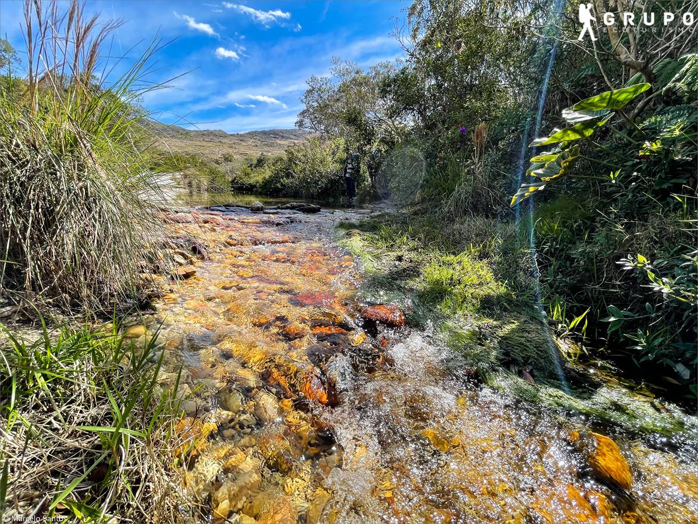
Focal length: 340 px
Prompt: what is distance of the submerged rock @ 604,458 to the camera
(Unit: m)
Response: Its depth is about 1.02 meters.

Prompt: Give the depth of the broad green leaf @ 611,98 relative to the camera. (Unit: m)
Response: It's 1.38 meters away.

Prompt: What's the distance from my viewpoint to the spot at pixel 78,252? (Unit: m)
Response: I'd estimate 1.34 meters.

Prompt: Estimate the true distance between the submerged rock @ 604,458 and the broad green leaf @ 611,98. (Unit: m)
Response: About 1.32 meters, straight-line.

